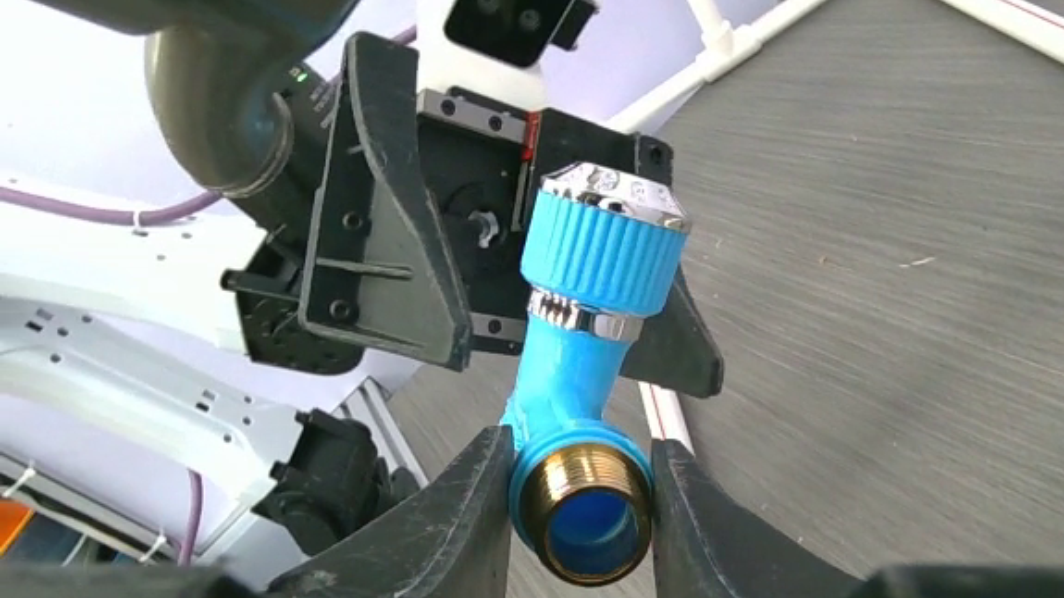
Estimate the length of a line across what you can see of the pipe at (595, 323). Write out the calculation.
Physical size ~ 8.8 cm
Edge pixels: (564, 579), (614, 171)
Size in pixels = sqrt((614 - 564)**2 + (579 - 171)**2) = 411 px
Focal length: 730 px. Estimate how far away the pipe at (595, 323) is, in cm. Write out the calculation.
Distance from the camera = focal length * physical size / size in pixels = 730 * 8.8 / 411 = 15.6 cm
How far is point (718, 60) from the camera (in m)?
0.817
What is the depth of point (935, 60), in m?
0.623
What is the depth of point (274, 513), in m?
0.509
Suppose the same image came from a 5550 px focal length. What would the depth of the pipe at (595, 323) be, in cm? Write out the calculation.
Distance from the camera = focal length * physical size / size in pixels = 5550 * 8.8 / 411 = 118.8 cm
